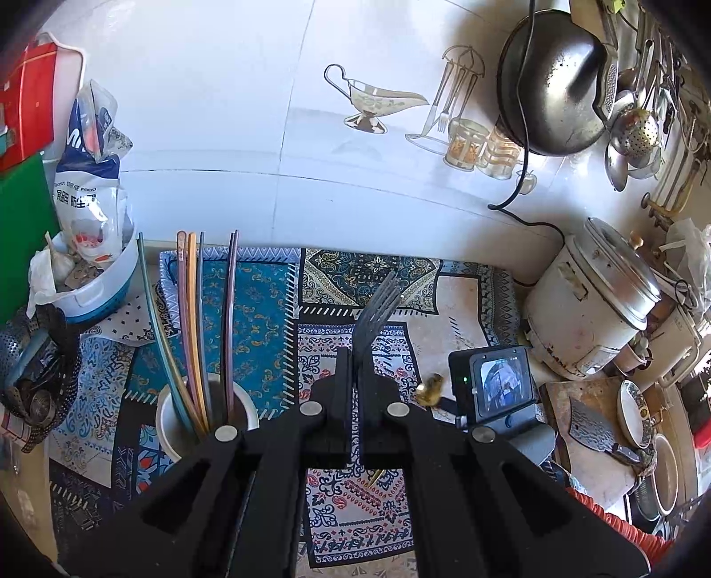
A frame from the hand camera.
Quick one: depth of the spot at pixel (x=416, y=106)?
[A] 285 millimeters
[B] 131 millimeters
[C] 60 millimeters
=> A
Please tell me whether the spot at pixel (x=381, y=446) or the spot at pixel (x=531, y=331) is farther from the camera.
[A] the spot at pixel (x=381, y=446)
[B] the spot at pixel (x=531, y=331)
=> B
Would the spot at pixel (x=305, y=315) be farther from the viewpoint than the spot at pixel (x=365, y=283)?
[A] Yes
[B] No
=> B
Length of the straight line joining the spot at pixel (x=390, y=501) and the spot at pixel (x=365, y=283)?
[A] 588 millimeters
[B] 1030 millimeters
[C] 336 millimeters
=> C
